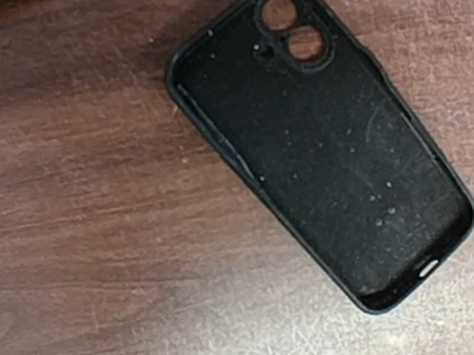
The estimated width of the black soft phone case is 3.0 inches.
